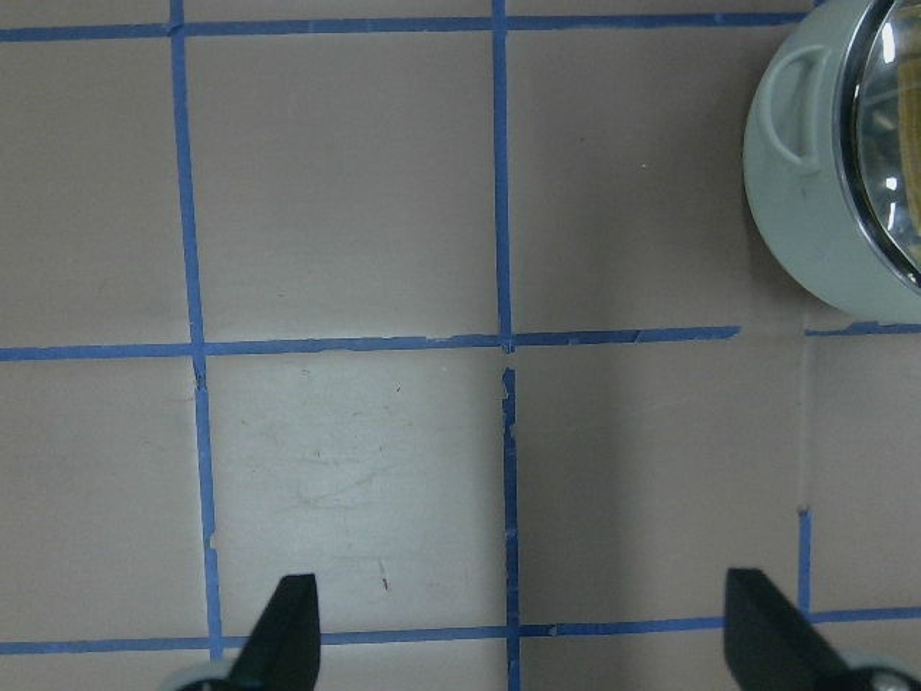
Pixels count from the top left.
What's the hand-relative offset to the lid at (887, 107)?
right: 22.7 cm, then up: 17.0 cm, then forward: 23.3 cm

